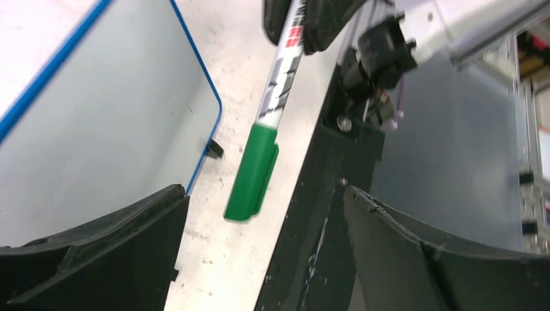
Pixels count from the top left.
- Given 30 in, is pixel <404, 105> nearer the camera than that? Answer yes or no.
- yes
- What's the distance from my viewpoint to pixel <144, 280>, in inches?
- approximately 4.0 in
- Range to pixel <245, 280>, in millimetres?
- approximately 360 mm
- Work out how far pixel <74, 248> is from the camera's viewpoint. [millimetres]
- approximately 67 mm
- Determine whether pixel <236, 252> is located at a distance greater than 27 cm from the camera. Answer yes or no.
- yes
